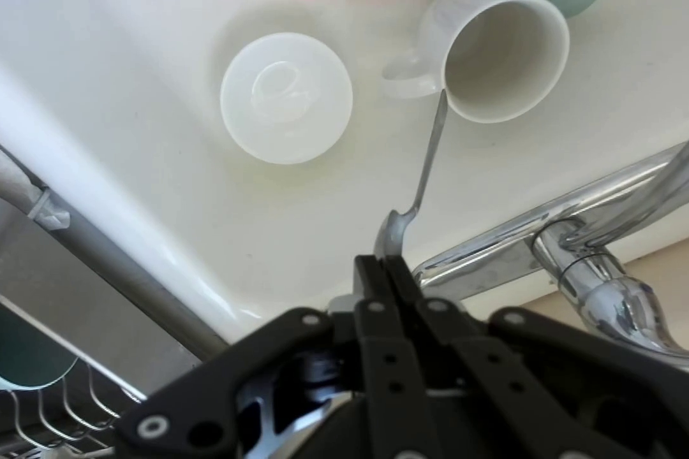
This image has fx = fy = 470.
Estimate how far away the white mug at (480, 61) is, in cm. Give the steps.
Real size ≈ 17.0 cm
Edges: (391, 61), (565, 61)
Size in the image = 565 - 391 = 174 px
Depth = focal length × real size / size in the image = 470 × 17.0 / 174 = 45.9 cm
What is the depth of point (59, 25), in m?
0.376
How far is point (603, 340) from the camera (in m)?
0.111
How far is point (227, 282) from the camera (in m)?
0.430
